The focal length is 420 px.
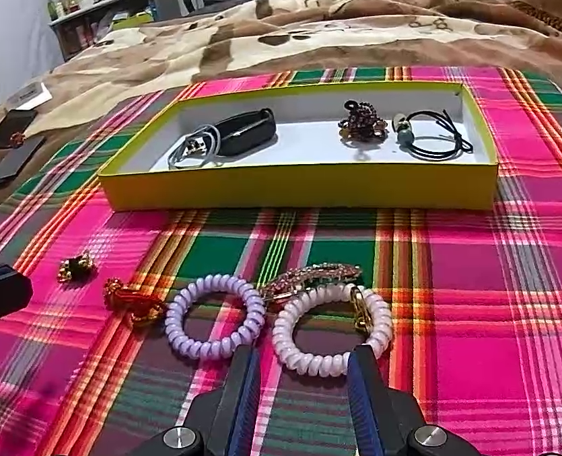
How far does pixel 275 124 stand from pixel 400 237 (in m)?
0.19

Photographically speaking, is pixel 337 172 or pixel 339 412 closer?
pixel 339 412

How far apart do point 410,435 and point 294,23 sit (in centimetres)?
119.8

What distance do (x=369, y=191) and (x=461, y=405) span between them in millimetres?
142

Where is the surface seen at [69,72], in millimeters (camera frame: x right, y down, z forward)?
(-605, -451, 1015)

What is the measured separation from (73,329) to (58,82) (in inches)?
39.26

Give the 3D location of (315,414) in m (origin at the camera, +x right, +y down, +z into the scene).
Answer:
(0.014, 0.075, 0.155)

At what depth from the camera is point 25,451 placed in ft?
0.50

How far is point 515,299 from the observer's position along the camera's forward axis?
0.18m

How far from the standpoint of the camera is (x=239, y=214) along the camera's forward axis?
27.8cm

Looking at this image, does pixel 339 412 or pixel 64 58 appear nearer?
pixel 339 412

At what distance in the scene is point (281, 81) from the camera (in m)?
0.49

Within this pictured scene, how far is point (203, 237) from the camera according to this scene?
0.870 ft

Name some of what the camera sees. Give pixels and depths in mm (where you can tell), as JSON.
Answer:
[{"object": "rhinestone hair clip", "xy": [311, 280], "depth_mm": 210}, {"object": "pale pink spiral coil bracelet", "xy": [332, 331]}]

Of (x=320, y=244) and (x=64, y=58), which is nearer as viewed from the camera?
(x=320, y=244)

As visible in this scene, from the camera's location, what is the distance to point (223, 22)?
1209mm

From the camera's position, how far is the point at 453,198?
0.776ft

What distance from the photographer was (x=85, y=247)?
283 millimetres
